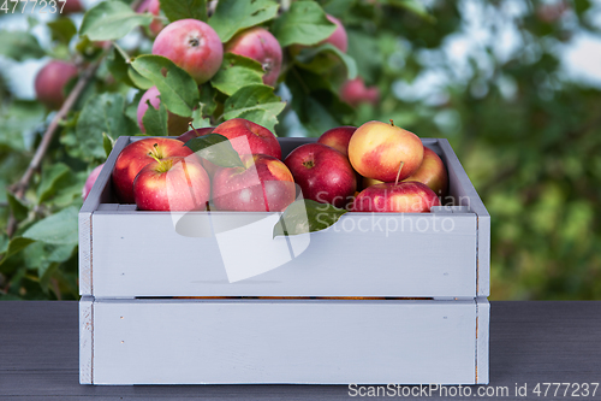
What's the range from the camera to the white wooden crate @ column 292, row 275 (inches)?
30.9 in
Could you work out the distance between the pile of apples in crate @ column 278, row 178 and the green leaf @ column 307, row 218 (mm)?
67 mm
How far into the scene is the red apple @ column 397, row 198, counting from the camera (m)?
0.828 m
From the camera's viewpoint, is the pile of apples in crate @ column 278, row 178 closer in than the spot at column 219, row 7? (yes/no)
Yes
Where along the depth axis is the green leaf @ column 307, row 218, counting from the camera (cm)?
76.9 cm
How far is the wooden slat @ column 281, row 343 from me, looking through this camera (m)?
0.795 m
